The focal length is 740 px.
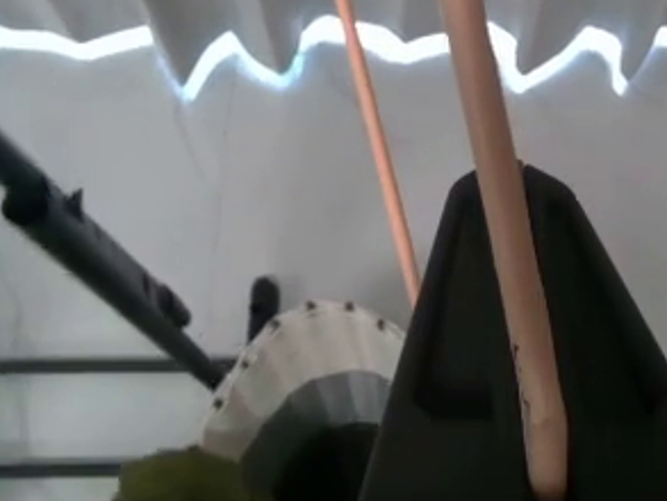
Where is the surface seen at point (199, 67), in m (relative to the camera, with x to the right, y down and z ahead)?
(-0.227, -0.319, 1.297)

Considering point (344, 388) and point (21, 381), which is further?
point (21, 381)

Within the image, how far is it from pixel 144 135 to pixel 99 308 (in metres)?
0.297

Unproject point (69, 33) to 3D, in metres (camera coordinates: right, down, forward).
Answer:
(-0.449, -0.378, 1.319)

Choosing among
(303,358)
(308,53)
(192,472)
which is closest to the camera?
(192,472)

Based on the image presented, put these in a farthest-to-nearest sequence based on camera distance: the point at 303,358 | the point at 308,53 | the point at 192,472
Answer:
the point at 308,53, the point at 303,358, the point at 192,472

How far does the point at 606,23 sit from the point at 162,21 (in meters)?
0.725

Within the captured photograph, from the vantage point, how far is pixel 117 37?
1332mm

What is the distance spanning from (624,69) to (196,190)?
2.528 feet

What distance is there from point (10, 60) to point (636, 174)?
1.101 meters

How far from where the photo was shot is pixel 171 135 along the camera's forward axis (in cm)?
126.5

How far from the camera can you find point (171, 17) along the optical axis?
117.3cm

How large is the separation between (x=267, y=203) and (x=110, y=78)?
36.7 cm

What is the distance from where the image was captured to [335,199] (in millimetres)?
1203

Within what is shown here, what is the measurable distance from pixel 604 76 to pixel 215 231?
0.729 meters

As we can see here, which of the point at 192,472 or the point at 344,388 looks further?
the point at 344,388

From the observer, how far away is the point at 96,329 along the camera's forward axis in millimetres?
1168

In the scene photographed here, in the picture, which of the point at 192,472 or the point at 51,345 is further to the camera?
the point at 51,345

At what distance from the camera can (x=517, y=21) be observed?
3.911ft

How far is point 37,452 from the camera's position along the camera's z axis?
1116mm

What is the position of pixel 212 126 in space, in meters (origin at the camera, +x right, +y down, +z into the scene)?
(-0.198, -0.211, 1.266)

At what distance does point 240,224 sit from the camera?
1203mm

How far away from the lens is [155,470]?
2.065ft
